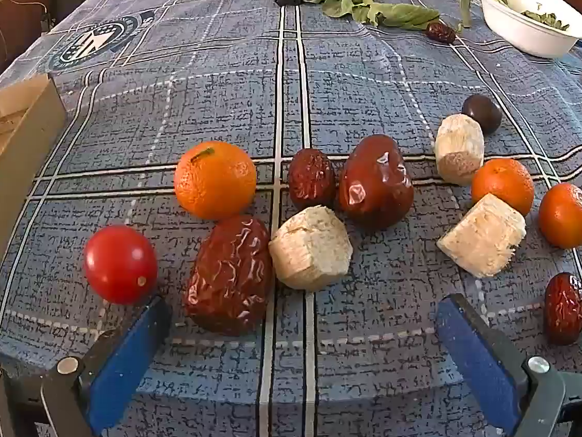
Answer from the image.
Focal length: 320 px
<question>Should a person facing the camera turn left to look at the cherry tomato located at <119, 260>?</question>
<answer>No</answer>
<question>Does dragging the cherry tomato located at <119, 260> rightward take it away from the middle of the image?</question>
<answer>No</answer>
